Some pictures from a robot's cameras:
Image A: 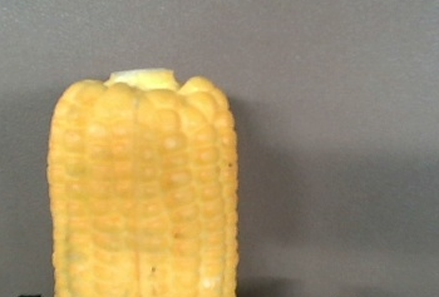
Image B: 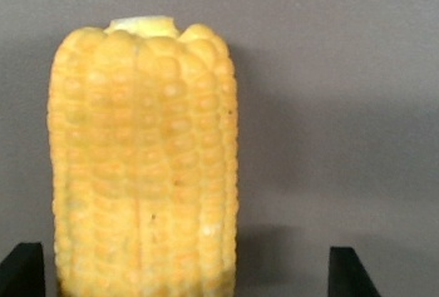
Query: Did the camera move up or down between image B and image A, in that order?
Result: up
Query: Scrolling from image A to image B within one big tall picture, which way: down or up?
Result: down
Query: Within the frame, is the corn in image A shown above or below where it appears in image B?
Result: below
